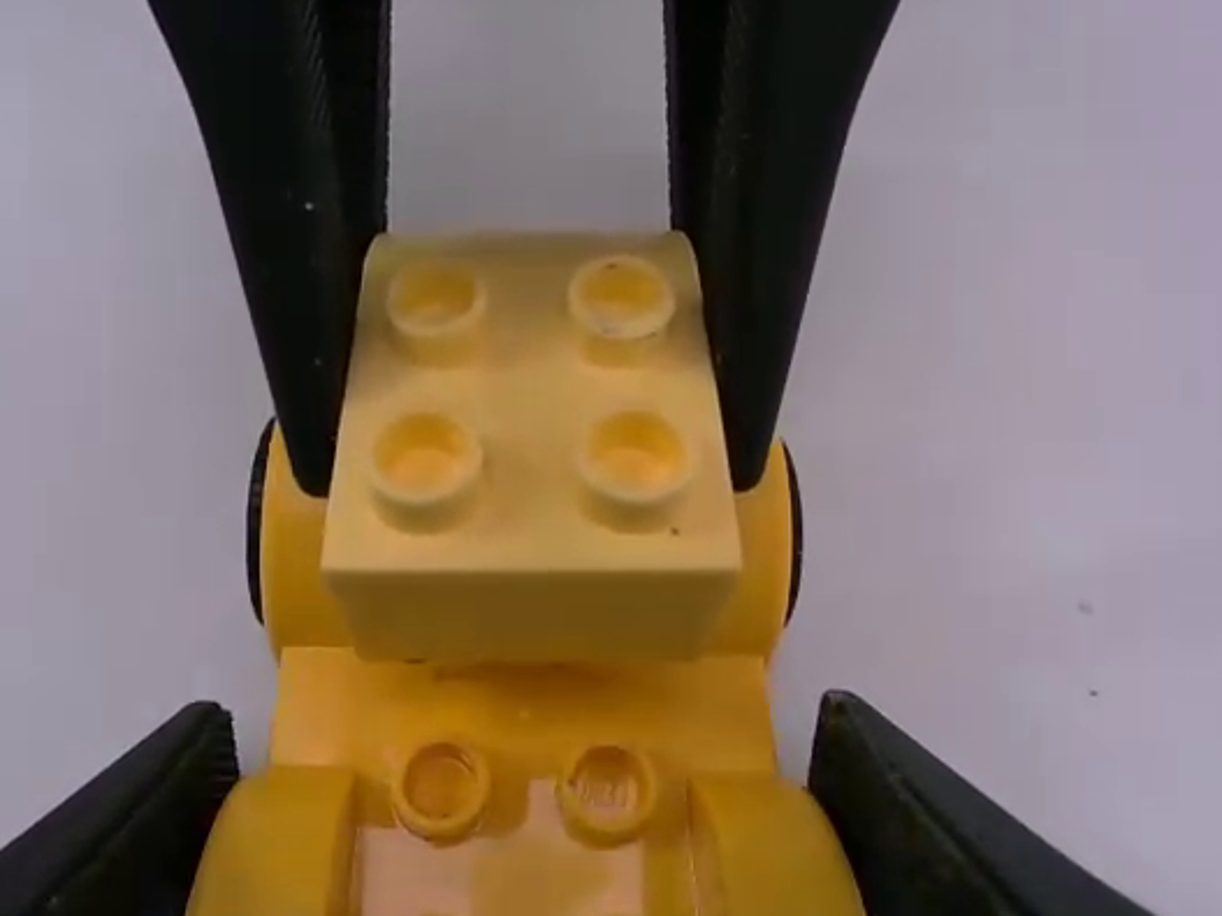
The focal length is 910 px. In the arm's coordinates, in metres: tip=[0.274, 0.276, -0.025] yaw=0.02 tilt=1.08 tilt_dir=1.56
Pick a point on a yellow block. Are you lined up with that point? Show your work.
Yellow block: pixel (534, 509)
Where the gripper would land if lowered vertically: (519, 750)
Gap right in the image ≈ -0.001 m
Gap up in the image ≈ 0.008 m
Image right, in the arm's axes = (cos(yaw), sin(yaw)) = (cos(0.02), sin(0.02)) = (1.000, 0.020)
Image up, in the arm's axes = (-sin(yaw), cos(yaw)) = (-0.020, 1.000)
Move = gap right × image right + gap up × image up = -0.001 × (1.000, 0.020) + 0.008 × (-0.020, 1.000) = (-0.001, 0.008) m
New position = tip + move = (0.274, 0.276) + (-0.001, 0.008) = (0.273, 0.284) m
Length of the move = √((-0.001)² + 0.008²) = 0.008 m
Lined up (within 0.02 m)? 0.008 < 0.02, so yes
